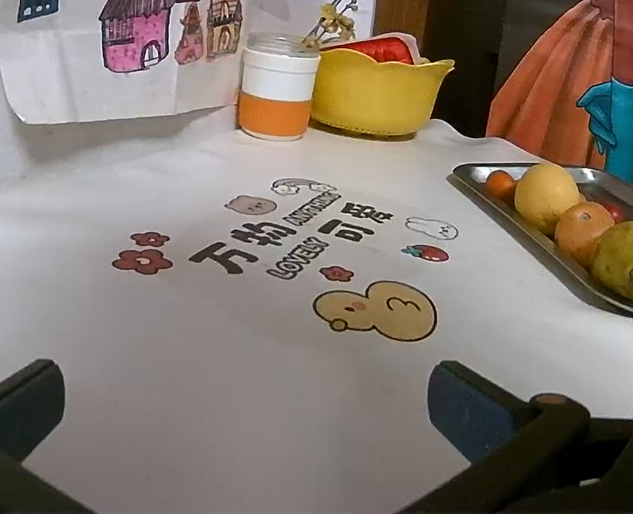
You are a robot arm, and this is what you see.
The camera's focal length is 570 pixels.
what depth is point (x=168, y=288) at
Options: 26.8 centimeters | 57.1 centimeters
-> 26.8 centimeters
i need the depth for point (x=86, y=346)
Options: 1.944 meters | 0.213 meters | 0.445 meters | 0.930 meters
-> 0.213 meters
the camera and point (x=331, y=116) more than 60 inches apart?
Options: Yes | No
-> No
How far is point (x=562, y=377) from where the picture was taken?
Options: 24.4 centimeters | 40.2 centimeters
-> 24.4 centimeters
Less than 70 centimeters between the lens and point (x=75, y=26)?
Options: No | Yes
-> Yes
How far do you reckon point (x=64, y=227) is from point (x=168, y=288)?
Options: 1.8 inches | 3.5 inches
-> 3.5 inches
